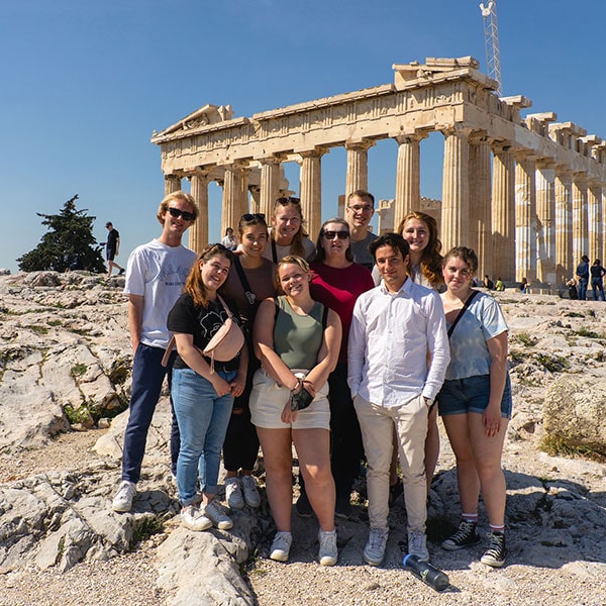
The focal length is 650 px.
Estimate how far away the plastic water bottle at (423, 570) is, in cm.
430.5
